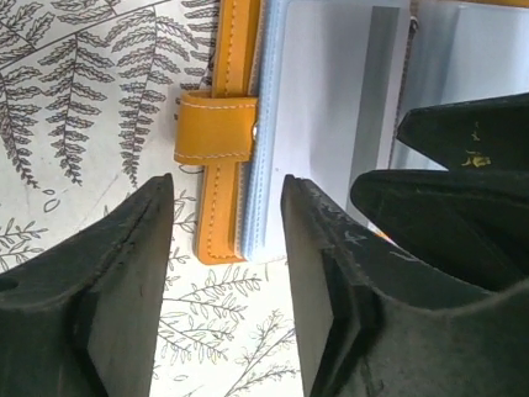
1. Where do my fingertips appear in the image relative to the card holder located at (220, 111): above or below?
below
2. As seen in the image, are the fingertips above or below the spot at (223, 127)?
below
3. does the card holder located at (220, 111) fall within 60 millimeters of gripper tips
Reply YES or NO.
YES
